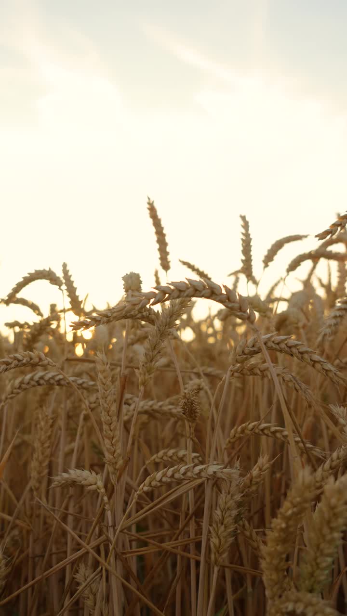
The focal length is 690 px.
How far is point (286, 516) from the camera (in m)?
0.392
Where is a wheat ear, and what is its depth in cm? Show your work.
Location: (286, 535)
Opposite edges: (268, 600), (305, 468)
Size in the image = √((305 − 268)² + (600 − 468)²) = 137 px
Physical size ≈ 8.0 cm
Depth = focal length × physical size / size in the image = 690 × 8.0 / 137 = 40.3 cm
